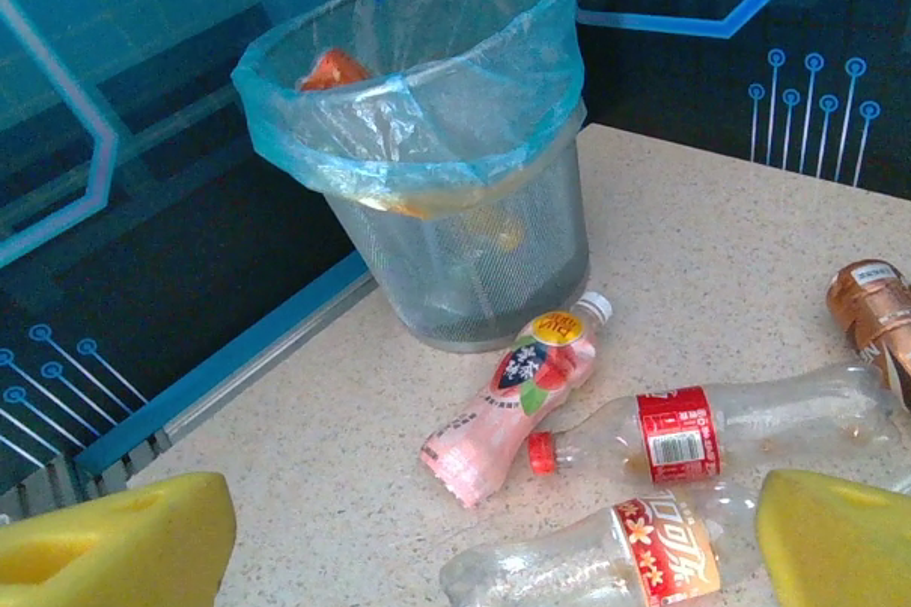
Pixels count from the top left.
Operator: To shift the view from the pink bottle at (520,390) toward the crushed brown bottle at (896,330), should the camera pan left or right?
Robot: Right.
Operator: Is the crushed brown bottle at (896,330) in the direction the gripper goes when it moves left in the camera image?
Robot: No.
